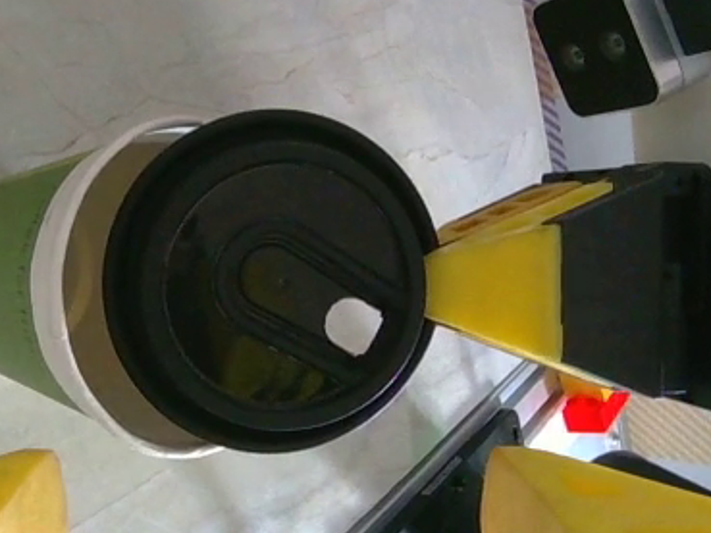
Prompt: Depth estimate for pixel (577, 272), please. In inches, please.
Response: 7.8 inches

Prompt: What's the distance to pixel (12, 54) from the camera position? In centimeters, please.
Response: 26.5 centimeters

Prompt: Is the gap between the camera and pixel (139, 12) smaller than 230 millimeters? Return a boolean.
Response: False

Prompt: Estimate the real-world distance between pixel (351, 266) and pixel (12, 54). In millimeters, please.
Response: 166 millimeters

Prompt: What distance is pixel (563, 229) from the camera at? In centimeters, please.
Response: 19.6 centimeters

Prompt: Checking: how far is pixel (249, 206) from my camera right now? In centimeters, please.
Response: 18.1 centimeters

